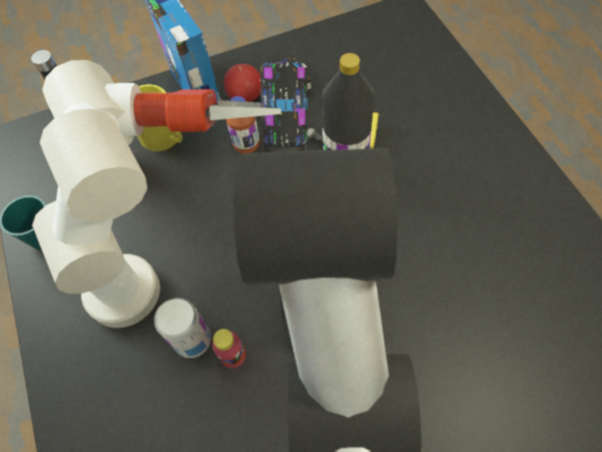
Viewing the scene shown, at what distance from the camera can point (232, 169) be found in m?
1.113

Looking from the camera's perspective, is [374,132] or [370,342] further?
[374,132]

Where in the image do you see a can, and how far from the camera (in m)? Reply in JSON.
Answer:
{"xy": [183, 327], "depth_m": 0.824}

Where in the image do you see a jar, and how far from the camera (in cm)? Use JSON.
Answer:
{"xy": [291, 102], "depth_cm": 78.1}

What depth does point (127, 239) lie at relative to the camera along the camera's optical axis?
1.046 metres

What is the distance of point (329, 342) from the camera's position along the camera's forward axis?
438 millimetres

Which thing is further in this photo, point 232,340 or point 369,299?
point 232,340

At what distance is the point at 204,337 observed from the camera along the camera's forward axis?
2.935 ft

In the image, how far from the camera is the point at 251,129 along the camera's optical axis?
1.075 meters

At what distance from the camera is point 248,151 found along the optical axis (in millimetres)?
1126

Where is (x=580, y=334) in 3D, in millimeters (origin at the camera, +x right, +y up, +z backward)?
(482, -187, -908)

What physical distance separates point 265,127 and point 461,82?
0.601 m

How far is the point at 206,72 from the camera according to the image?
1109mm

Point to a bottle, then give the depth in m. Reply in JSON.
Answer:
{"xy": [244, 132], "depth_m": 1.071}

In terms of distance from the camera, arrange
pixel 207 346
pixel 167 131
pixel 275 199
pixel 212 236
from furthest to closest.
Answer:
pixel 167 131, pixel 212 236, pixel 207 346, pixel 275 199

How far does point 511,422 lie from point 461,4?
7.588 ft

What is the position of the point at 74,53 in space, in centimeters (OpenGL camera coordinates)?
(-108.1, 82.4, -257.8)

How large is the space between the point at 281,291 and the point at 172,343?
0.457 metres

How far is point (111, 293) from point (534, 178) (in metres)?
0.832

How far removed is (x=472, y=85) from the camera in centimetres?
119.0
